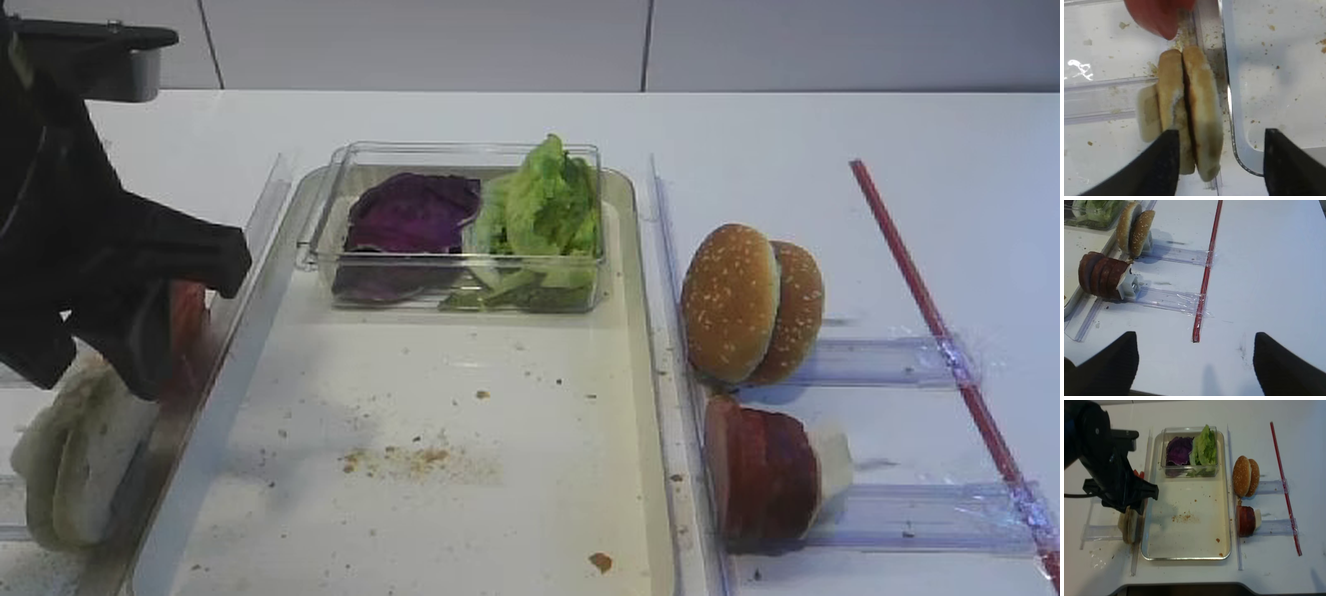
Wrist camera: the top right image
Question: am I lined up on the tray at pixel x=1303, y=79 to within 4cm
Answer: no

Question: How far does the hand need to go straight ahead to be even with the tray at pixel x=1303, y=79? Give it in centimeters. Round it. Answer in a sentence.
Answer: The forward offset of the tray at pixel x=1303, y=79 from the gripper's fingertips along the tool axis is 11cm.

